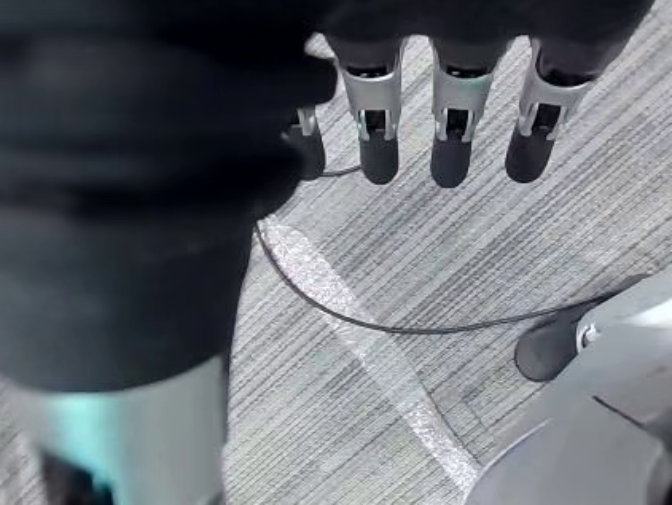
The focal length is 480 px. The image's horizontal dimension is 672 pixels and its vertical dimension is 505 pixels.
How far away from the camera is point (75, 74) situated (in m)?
0.05

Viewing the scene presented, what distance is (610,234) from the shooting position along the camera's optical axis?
20.68 inches

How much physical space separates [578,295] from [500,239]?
0.11 meters

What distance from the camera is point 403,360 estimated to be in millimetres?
603

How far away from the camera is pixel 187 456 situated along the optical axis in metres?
0.07

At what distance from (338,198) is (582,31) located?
1.861 feet

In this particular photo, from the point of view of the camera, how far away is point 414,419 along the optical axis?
593 mm

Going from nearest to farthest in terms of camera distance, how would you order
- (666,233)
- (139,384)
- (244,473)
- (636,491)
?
(139,384)
(636,491)
(666,233)
(244,473)

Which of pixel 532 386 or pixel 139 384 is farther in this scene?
pixel 532 386

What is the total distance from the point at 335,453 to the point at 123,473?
1.980 ft

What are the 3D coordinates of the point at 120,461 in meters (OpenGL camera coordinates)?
(-0.030, -0.029, -0.069)

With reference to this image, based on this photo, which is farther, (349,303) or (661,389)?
(349,303)

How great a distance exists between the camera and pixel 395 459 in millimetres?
598

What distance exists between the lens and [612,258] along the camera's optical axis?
0.52 metres

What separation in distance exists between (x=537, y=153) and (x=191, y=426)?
0.14 metres

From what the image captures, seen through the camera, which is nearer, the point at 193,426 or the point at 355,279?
the point at 193,426

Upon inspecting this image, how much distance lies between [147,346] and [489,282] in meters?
0.55

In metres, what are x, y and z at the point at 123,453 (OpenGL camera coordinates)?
(-0.029, -0.028, -0.069)

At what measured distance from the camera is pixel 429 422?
58.7 cm

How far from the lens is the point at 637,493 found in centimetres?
11.8

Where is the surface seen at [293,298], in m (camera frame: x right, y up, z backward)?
(-0.055, -0.063, -0.660)

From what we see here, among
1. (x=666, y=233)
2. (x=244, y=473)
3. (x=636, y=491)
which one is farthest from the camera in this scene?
(x=244, y=473)
